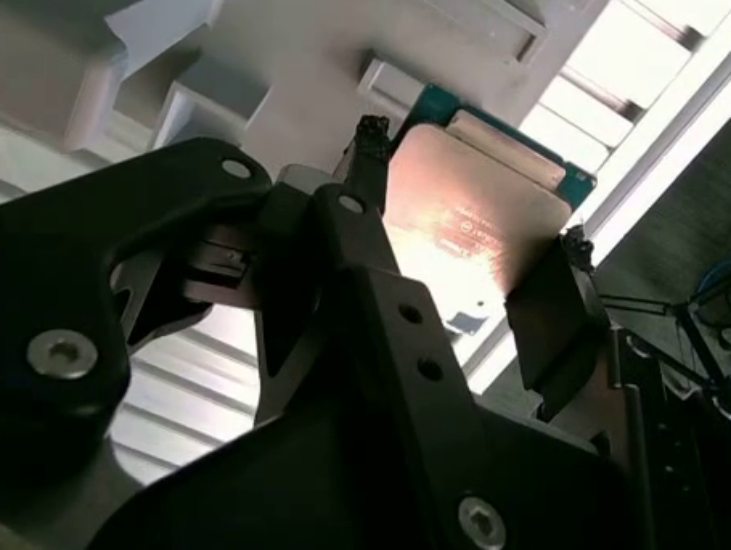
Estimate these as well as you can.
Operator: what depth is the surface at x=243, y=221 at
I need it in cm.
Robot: about 10.3 cm
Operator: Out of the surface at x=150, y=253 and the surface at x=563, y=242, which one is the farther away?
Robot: the surface at x=563, y=242
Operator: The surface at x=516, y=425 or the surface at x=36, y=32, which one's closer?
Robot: the surface at x=516, y=425
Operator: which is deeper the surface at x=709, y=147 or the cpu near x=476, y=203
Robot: the surface at x=709, y=147
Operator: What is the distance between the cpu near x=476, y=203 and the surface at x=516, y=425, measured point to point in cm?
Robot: about 6.7 cm
